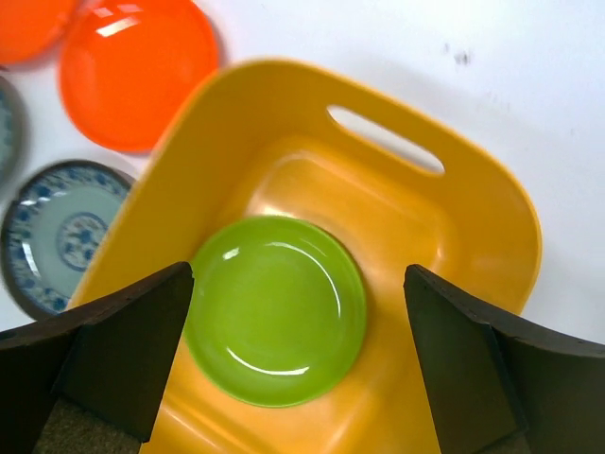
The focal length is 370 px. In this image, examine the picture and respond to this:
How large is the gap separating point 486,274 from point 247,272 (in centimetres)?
17.9

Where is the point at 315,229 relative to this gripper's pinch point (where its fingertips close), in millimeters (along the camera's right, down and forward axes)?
(9, -15, 145)

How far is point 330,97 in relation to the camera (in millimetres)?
220

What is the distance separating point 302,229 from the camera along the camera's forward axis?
0.970ft

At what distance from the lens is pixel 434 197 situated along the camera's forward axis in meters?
0.264

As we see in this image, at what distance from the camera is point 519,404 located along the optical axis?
0.220ft

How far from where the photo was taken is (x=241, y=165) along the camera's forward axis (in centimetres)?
29.8

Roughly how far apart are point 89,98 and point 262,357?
279 mm

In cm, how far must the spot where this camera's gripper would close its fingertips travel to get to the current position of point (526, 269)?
11.6

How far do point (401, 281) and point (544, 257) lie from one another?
0.111 m

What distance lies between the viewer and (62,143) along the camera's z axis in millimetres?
346

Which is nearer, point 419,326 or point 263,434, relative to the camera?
point 419,326

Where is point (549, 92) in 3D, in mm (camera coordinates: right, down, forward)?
(189, -104, 289)

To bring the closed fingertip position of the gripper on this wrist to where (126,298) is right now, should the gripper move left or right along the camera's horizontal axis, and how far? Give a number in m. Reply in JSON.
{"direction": "left", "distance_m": 0.046}

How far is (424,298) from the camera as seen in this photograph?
12.4 centimetres

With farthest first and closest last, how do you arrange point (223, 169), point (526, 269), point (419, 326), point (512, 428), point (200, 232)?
point (200, 232) → point (223, 169) → point (526, 269) → point (419, 326) → point (512, 428)

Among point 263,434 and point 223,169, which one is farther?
point 263,434

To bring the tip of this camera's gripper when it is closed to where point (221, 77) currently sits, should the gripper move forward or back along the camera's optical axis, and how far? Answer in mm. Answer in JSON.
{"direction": "forward", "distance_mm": 58}

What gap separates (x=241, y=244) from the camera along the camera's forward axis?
0.995ft

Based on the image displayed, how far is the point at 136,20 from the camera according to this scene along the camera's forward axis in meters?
0.335

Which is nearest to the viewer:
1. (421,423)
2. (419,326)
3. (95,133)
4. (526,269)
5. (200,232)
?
(419,326)

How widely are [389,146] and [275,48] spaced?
0.132 m

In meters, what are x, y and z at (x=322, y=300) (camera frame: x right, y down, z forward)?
(0.010, 0.060, 0.295)

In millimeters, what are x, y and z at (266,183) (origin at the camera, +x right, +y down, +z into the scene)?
(-38, -34, 314)

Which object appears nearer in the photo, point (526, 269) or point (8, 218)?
point (526, 269)

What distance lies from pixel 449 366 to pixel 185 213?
0.696 feet

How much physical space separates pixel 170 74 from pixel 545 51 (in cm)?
31.4
